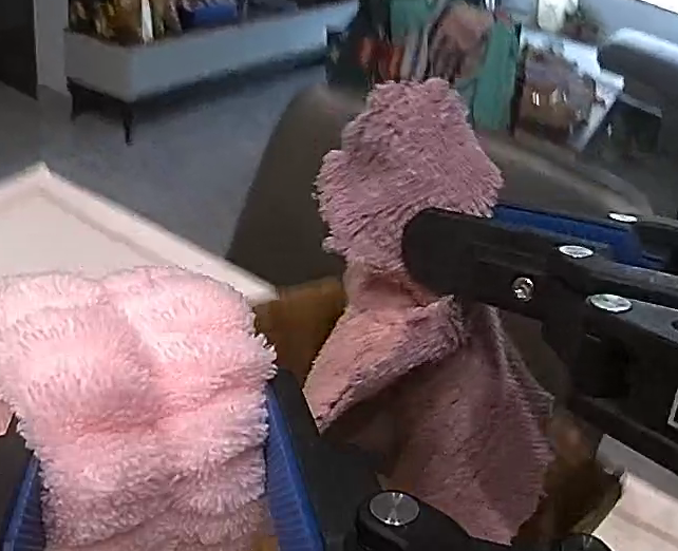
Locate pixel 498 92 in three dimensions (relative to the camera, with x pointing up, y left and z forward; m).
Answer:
(0.357, -0.339, 1.262)

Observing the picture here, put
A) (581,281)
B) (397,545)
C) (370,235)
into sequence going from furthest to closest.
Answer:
(370,235)
(581,281)
(397,545)

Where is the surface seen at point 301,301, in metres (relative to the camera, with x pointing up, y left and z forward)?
(-0.010, 0.015, 0.259)

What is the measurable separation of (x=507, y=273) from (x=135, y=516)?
85 mm

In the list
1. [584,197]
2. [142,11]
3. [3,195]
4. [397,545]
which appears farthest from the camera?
[142,11]

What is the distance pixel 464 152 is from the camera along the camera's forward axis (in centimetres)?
16.3

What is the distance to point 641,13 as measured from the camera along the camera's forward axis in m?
4.457

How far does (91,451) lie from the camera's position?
8.5 cm

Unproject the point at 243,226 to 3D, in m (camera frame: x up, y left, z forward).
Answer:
(0.045, 0.087, 0.586)

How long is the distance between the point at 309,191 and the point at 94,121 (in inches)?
84.69

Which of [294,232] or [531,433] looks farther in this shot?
[294,232]

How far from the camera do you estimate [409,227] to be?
0.508 feet

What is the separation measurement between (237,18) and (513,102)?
1.595m

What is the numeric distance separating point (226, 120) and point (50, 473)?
2583 mm

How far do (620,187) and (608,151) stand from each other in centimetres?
274.3

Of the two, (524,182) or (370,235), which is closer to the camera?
(370,235)

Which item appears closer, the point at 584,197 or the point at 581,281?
the point at 581,281

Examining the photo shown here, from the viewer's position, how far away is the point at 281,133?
0.563 meters

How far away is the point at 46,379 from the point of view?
85mm

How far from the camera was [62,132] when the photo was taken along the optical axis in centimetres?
229.8

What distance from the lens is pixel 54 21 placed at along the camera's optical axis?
224.2cm

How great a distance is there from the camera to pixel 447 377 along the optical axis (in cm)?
16.3

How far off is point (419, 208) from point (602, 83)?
8.938 feet
